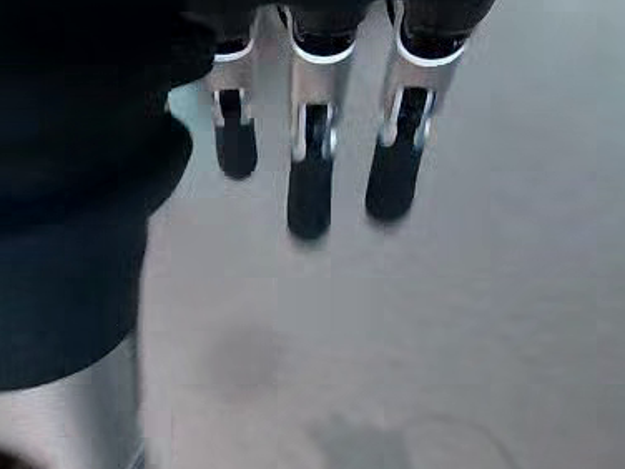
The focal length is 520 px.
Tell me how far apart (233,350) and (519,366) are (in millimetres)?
256

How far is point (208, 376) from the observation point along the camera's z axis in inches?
19.37

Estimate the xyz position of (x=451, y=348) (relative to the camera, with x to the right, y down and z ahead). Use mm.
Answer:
(123, 102, 479)

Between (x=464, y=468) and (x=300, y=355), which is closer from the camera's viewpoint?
(x=464, y=468)

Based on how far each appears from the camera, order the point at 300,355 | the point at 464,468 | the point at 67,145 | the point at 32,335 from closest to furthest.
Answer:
the point at 67,145 < the point at 32,335 < the point at 464,468 < the point at 300,355

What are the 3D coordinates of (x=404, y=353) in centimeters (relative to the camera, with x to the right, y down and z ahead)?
(8.3, 10.8, 48.0)

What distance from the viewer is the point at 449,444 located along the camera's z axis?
0.43m

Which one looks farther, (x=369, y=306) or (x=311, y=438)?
(x=369, y=306)

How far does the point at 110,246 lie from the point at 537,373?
42.8 cm

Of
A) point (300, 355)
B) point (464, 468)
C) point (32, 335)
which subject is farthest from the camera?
point (300, 355)

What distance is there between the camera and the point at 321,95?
0.15 metres

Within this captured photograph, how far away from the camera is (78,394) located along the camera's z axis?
0.486 ft

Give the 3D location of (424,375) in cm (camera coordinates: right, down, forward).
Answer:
(9.7, 12.4, 46.5)

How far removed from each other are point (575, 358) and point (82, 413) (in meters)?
0.42

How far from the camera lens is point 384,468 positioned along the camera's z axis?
0.42 m

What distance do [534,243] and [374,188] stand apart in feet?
1.38

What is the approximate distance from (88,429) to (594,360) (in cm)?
42.5

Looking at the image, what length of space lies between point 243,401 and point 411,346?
0.16m

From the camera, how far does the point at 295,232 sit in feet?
0.53

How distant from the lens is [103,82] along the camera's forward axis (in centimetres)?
8.2

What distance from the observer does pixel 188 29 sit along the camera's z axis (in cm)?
7.4

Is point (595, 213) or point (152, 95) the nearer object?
point (152, 95)

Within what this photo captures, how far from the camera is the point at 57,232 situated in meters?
0.10
